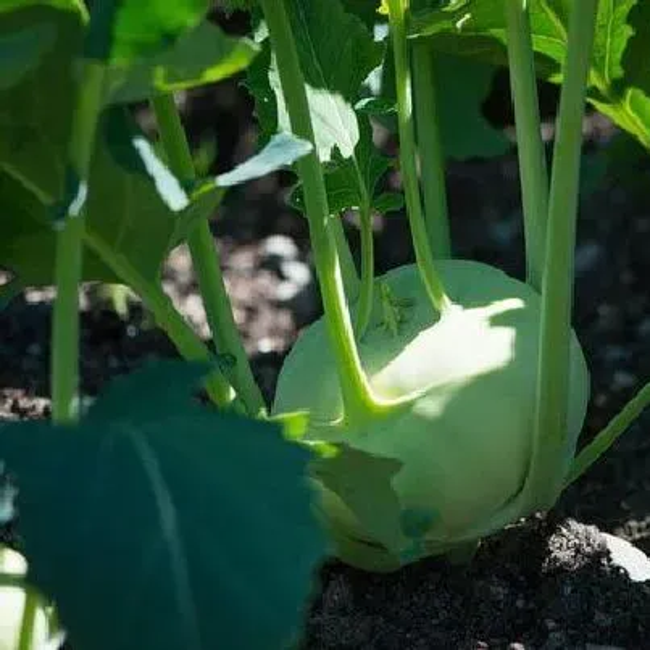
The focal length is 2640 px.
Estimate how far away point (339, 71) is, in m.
0.805
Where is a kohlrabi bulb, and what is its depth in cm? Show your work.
Position in the image: (447, 405)
Edge pixels: (370, 566), (495, 270)
Size in pixels = √((495 - 370)² + (566 - 270)²) = 321 px
Real size ≈ 9.6 cm
Distance from the camera = focal length · real size / size in pixels = 2640 · 9.6 / 321 = 79.0 cm
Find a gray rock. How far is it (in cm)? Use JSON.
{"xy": [591, 545], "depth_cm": 84.1}
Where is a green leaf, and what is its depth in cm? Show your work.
Position in the image: (181, 65)
Edge pixels: (108, 91), (252, 42)
Size in pixels = √((252 - 108)² + (91 - 42)²) = 152 px
Real size ≈ 3.8 cm
Distance from the camera = focal length · real size / size in pixels = 2640 · 3.8 / 152 = 66.0 cm
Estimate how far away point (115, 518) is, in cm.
62.7
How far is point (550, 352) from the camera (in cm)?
77.3
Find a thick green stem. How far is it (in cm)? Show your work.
Position in the image: (73, 250)
Edge pixels: (57, 421), (89, 60)
Size in pixels = √((89 - 57)² + (421 - 60)²) = 362 px
Real size ≈ 9.3 cm
Distance from the camera = focal length · real size / size in pixels = 2640 · 9.3 / 362 = 67.8 cm
